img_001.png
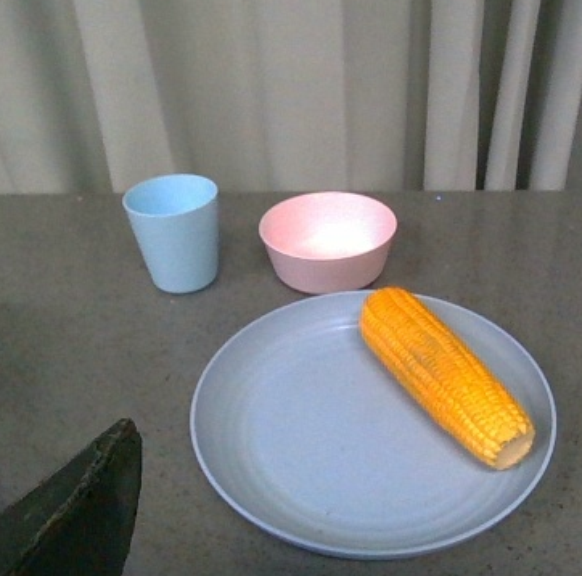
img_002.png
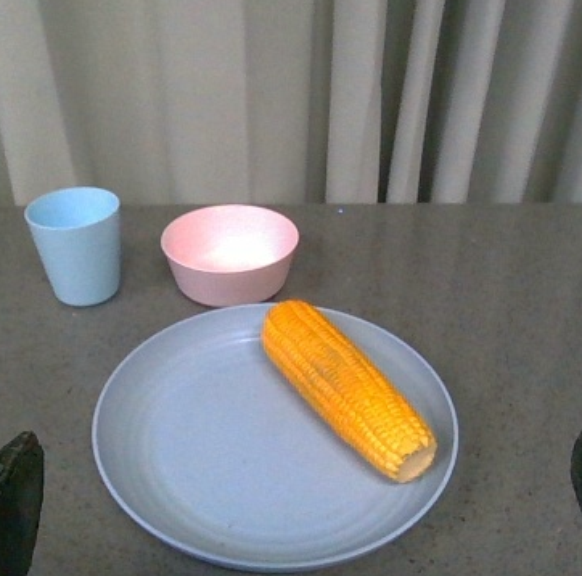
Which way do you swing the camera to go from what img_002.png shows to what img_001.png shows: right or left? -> left
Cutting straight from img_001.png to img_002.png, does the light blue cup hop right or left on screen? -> left
